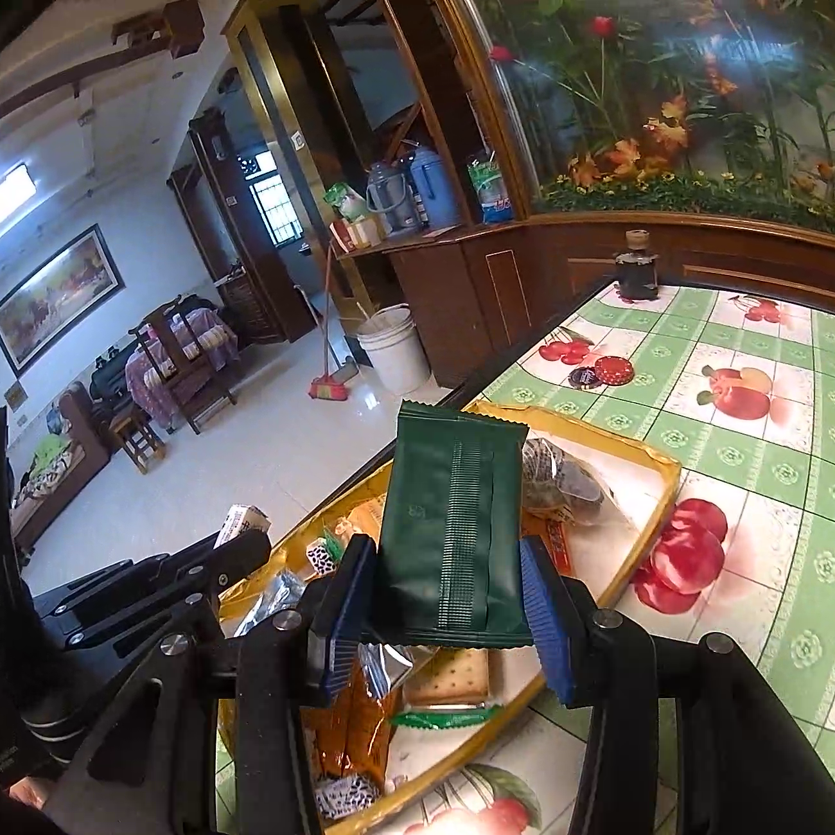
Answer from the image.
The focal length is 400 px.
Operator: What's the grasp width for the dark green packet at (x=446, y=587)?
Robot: It's about 1.7in across.
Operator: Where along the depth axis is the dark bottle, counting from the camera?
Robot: Close to 17.7in.
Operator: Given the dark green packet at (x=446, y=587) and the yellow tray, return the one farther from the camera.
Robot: I'd go with the yellow tray.
